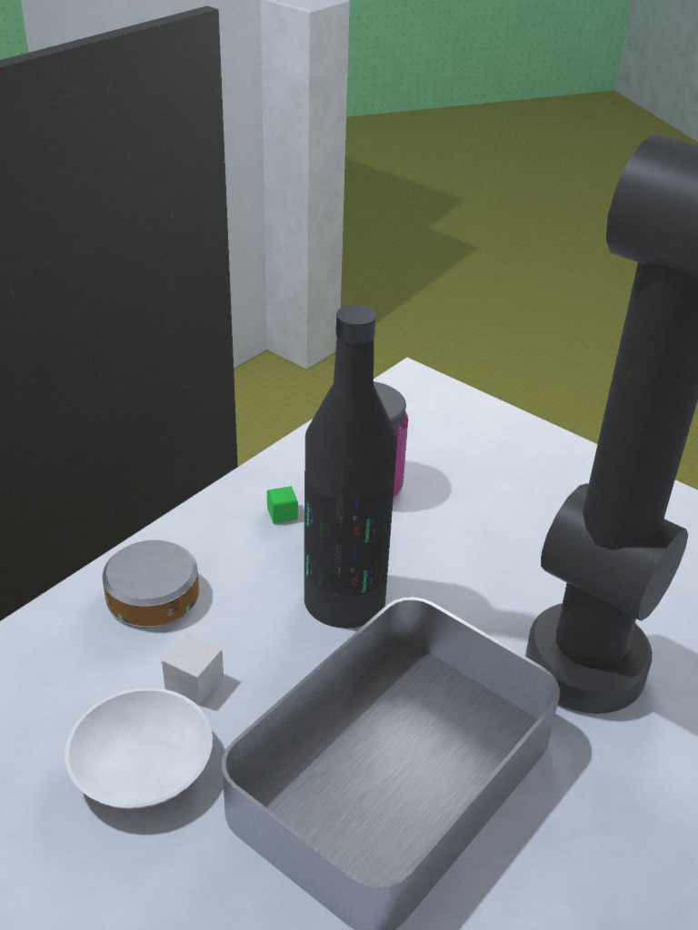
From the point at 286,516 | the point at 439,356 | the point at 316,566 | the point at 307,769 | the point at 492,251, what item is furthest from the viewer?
the point at 492,251

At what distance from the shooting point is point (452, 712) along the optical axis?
2.894 ft

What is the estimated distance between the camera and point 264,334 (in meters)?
2.786

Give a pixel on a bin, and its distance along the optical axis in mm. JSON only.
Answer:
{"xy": [388, 760], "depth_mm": 842}

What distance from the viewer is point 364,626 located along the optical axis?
34.57 inches

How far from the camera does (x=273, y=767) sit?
0.833m

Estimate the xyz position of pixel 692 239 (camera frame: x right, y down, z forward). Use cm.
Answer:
(20.5, -13.5, 63.7)

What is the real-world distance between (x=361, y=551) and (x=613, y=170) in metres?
3.322

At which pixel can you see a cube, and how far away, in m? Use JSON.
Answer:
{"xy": [282, 504], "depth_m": 1.053}

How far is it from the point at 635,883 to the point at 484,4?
3.980 meters

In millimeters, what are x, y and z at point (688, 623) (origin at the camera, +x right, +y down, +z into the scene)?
(311, 145, 975)

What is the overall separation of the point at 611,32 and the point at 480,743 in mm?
4189

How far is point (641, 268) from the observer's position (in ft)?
2.257

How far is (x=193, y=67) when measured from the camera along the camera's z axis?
50.38 inches

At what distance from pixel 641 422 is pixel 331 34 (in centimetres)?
181.5

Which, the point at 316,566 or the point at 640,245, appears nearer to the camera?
the point at 640,245

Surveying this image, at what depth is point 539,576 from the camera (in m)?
1.018

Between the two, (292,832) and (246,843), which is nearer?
(292,832)

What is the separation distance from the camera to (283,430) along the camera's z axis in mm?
2544
